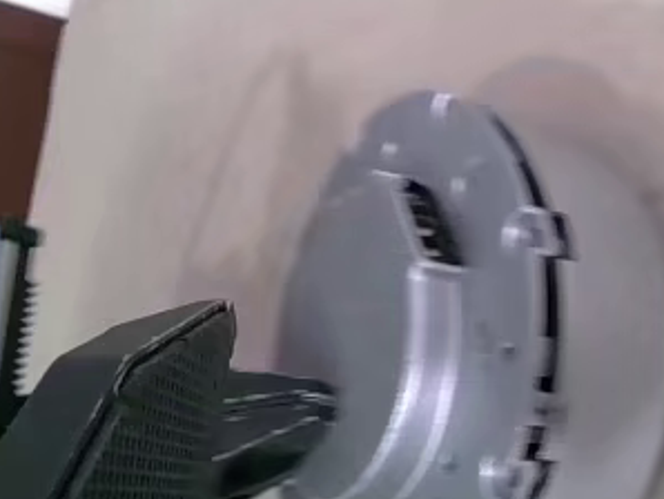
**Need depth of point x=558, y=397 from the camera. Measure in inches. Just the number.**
4.7

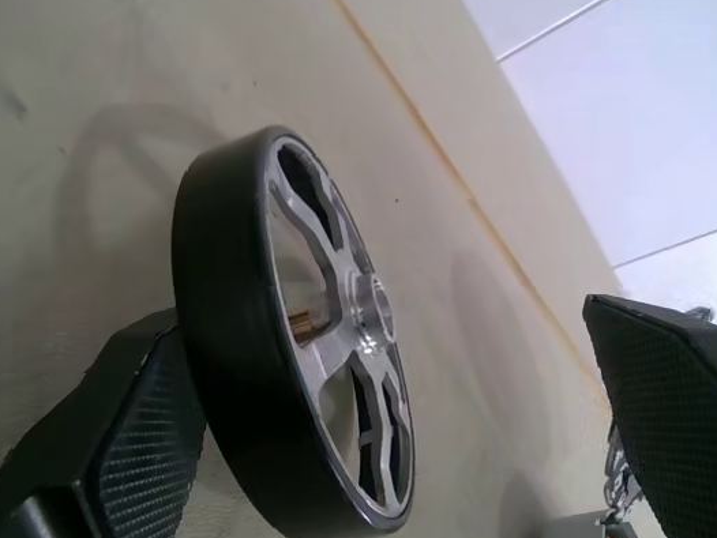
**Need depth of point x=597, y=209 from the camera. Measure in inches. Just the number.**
29.3

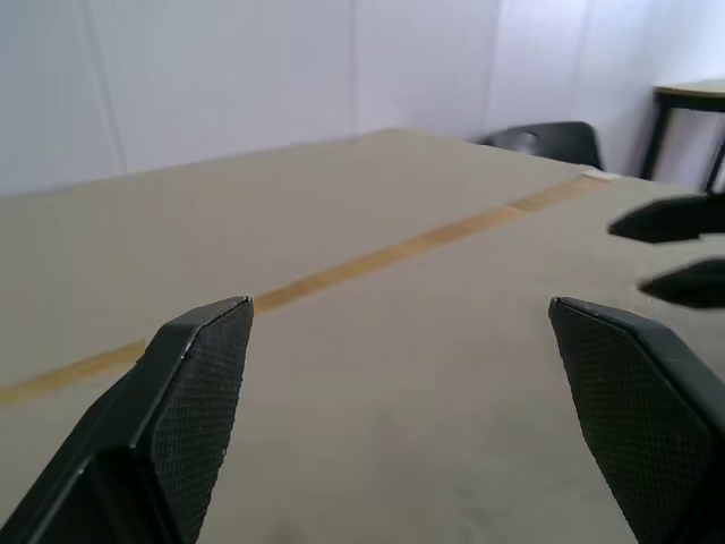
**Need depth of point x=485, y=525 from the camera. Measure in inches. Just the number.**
5.7

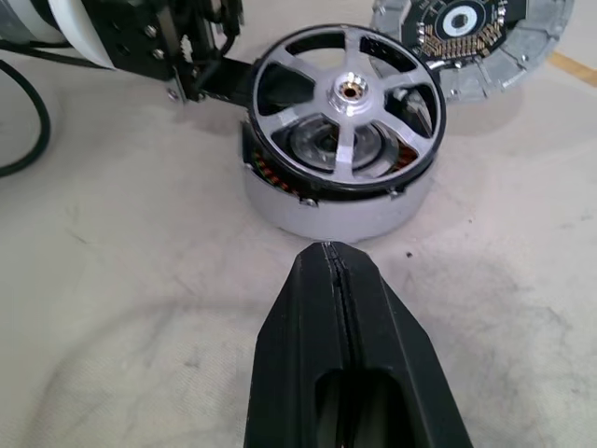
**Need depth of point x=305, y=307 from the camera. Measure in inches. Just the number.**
2.7

